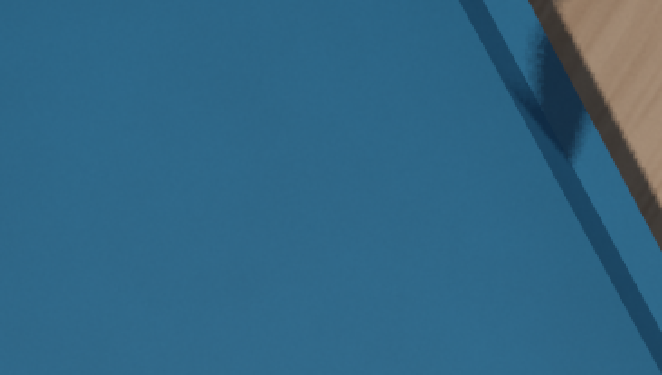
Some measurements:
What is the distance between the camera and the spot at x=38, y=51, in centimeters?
20.1 centimeters.
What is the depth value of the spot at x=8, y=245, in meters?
0.207 meters.
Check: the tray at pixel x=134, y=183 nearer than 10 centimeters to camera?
No.
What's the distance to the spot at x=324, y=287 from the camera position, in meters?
0.214 meters.
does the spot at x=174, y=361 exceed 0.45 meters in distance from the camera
No.
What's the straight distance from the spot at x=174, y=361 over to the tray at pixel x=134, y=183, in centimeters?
3.3 centimeters.
